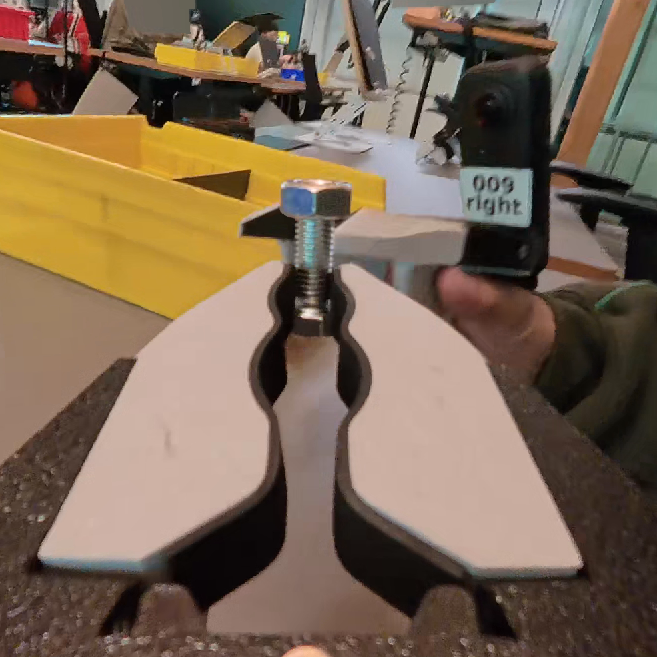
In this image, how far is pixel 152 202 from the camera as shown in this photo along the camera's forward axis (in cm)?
34.1

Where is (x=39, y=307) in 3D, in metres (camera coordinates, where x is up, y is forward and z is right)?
(0.016, 0.367, -0.203)

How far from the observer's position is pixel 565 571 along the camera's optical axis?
2.53 inches

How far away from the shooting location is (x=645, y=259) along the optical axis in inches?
39.00

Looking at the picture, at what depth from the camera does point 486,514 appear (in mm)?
70

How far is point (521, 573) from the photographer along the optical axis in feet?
0.21

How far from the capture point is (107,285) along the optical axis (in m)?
0.39

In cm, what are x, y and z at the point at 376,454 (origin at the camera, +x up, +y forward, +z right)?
(-1.8, 7.7, 0.7)

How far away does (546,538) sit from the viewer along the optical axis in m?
0.07

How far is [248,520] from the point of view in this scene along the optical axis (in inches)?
2.72

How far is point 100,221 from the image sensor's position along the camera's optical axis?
14.44 inches
